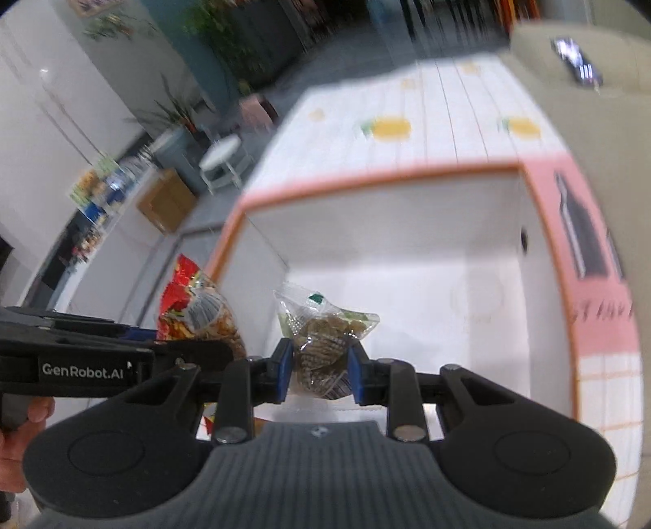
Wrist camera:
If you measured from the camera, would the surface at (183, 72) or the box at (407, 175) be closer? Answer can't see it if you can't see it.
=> the box at (407, 175)
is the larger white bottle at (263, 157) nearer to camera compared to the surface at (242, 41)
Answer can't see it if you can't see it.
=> can't see it
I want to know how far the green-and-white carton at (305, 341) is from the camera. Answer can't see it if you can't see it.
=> can't see it
